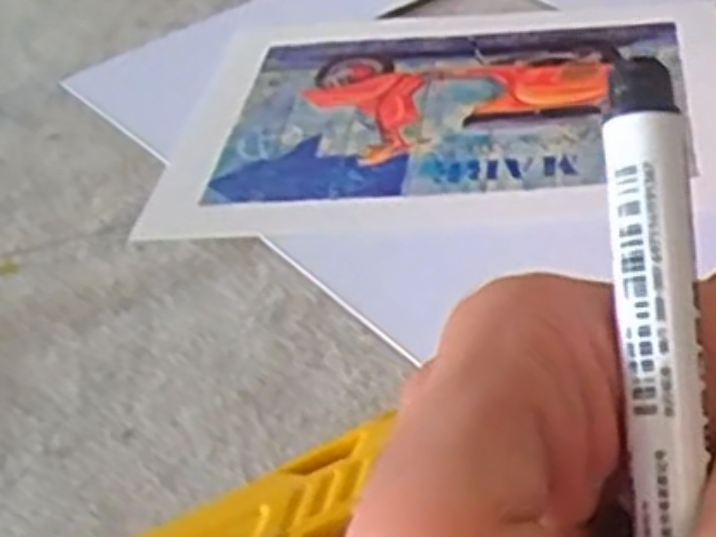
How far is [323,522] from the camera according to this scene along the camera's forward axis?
0.207 metres

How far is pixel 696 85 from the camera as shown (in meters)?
0.321

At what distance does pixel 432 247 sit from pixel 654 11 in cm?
13.5

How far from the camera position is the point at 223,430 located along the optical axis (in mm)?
255

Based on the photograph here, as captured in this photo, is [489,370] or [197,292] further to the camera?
[197,292]

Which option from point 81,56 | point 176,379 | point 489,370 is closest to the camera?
point 489,370

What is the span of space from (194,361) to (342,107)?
0.106 metres

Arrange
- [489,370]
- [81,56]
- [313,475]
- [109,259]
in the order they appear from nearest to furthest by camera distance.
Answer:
[489,370] → [313,475] → [109,259] → [81,56]

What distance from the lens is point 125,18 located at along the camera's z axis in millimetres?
434

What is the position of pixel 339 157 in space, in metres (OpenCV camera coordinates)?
(-0.005, -0.032, 0.326)

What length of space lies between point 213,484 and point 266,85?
15.8 centimetres

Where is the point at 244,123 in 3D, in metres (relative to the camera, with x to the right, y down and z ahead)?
(-0.033, -0.044, 0.349)

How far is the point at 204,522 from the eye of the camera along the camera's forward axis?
216 millimetres

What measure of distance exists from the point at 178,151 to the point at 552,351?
221 mm

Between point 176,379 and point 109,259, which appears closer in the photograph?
point 176,379

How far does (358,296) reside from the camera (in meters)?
0.283

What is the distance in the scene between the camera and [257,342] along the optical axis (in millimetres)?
274

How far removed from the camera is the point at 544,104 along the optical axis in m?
0.328

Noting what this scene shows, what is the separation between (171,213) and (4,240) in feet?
0.153

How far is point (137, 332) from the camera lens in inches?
11.31

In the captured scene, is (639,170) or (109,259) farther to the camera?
(109,259)

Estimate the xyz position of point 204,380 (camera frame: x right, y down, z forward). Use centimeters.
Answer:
(-3.4, 2.6, 26.8)

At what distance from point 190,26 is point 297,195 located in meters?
0.130
